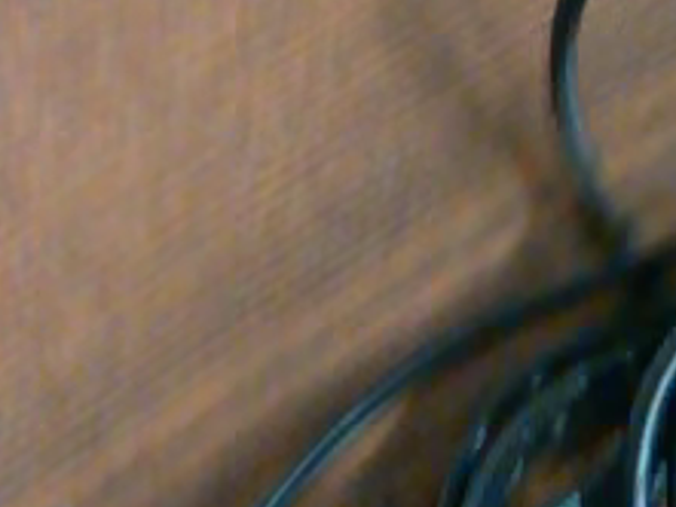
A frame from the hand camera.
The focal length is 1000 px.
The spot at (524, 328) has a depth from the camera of 13.0 centimetres.
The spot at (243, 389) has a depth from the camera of 13.0 centimetres.
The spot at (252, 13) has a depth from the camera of 14.5 centimetres.
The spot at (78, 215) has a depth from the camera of 13.8 centimetres.
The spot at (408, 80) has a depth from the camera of 14.1 centimetres.
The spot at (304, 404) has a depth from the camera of 12.9 centimetres.
